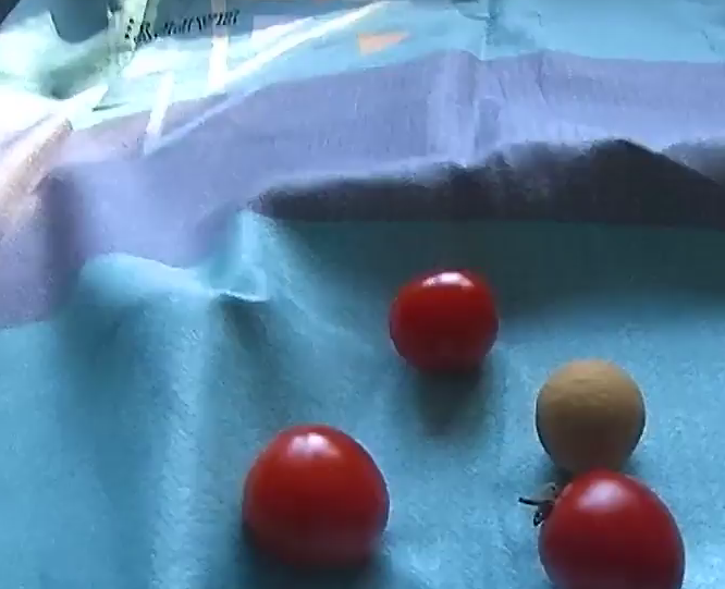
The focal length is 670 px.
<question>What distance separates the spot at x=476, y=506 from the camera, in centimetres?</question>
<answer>14.7 centimetres</answer>
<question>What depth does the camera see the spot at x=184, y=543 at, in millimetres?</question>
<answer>125 millimetres</answer>
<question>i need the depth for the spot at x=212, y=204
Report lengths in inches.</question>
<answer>10.4 inches</answer>
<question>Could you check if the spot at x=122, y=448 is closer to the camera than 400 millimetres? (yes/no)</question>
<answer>yes</answer>
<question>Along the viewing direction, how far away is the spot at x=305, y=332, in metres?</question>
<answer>0.182 metres</answer>
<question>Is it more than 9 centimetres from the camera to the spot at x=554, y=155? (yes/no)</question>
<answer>yes</answer>
